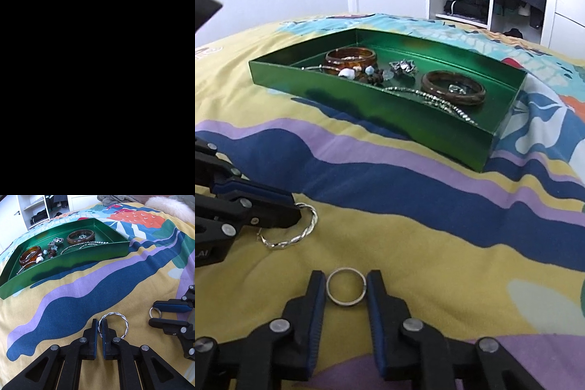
Which of the yellow bedspread near x=432, y=254 or the surface at x=370, y=174 is the shorter distance from the camera?
Answer: The yellow bedspread near x=432, y=254.
Let me know the depth of the surface at x=419, y=126.
Answer: Around 19 cm.
Estimate the camera's range to the surface at x=530, y=376.
Answer: Around 5 cm.
What's the distance to the surface at x=505, y=108 from the camera position?
Answer: Around 26 cm.
